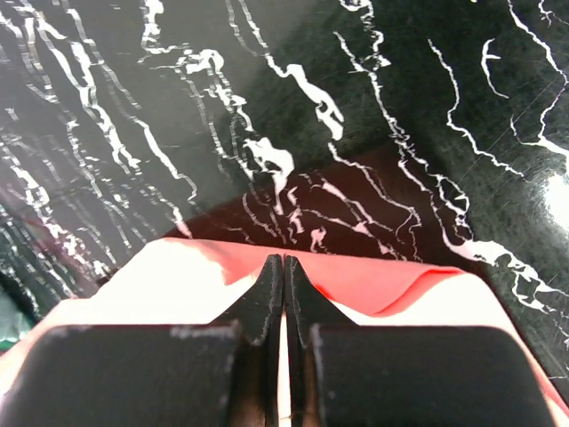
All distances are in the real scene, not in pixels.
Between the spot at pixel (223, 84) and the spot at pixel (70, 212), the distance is 28.9 centimeters.
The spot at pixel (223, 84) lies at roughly 23.2 centimeters from the camera.
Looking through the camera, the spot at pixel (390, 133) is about 19.4 centimeters away.
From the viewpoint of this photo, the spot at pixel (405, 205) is 20.8 centimeters away.
